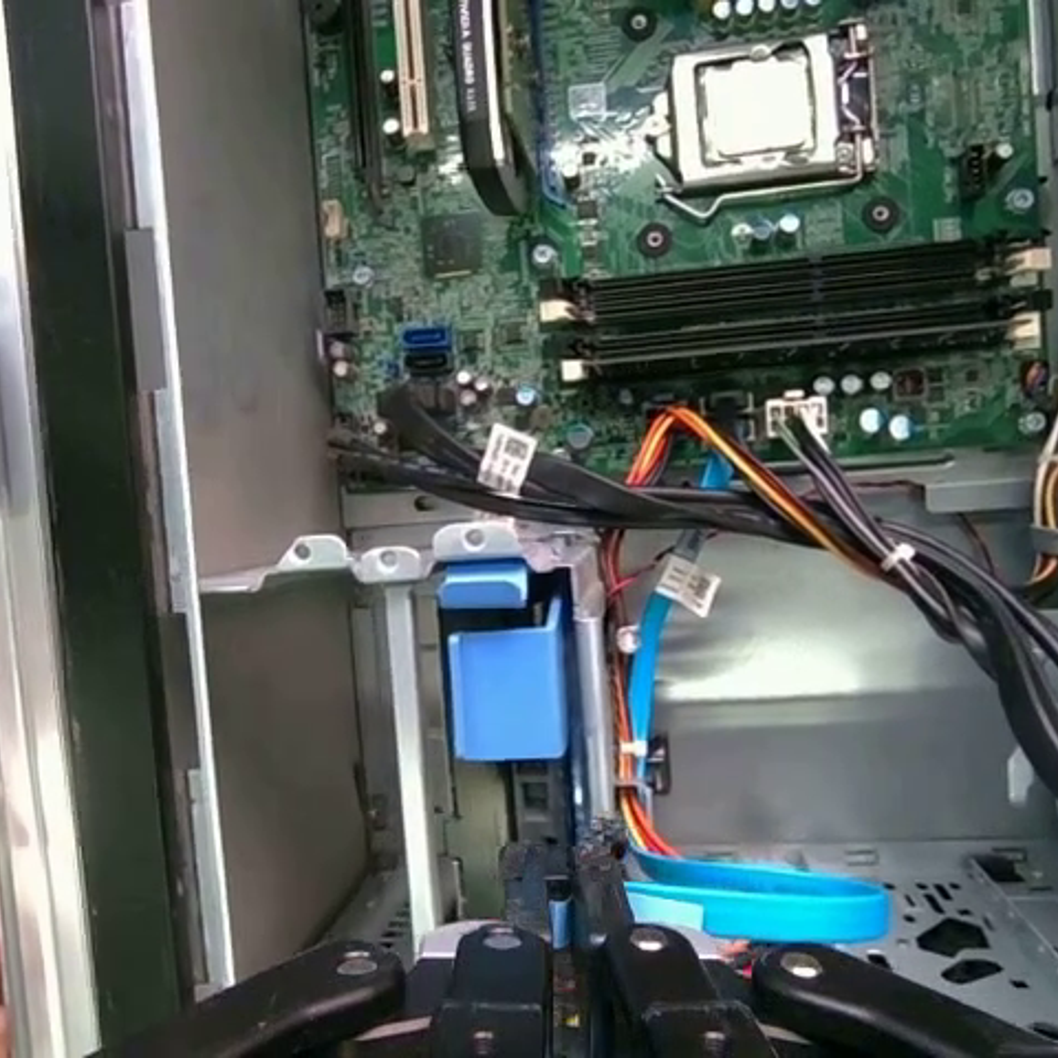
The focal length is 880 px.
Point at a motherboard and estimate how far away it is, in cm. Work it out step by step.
Position in the image: (748, 210)
Endpoints: (322, 236), (1043, 236)
Apparent size = 1043 - 322 = 721 px
Physical size ≈ 24.2 cm
Distance = focal length × physical size / apparent size = 880 × 24.2 / 721 = 29.5 cm
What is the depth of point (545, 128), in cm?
30.0
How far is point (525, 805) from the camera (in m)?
0.180
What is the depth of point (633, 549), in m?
0.271
